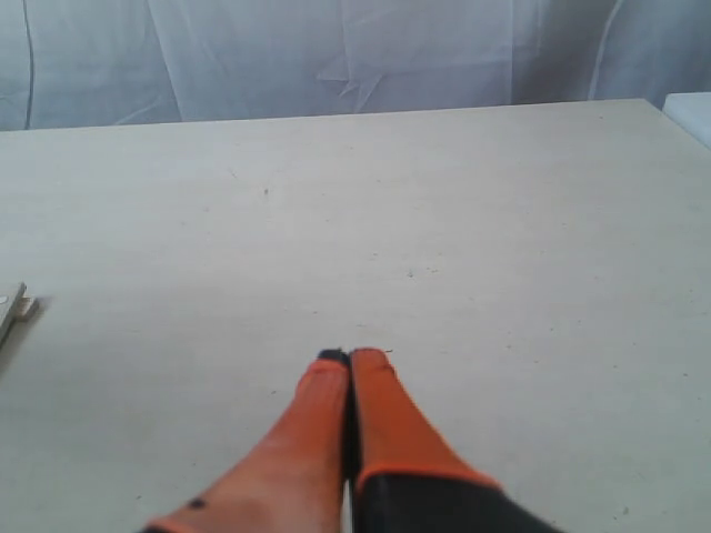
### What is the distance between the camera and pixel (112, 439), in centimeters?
about 31.4 centimeters

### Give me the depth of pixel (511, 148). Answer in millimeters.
about 573 millimeters

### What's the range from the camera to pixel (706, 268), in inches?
about 16.1 inches

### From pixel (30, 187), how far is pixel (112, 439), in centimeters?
about 34.5 centimeters

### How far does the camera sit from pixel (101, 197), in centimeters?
about 53.0 centimeters

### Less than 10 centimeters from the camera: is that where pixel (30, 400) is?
no

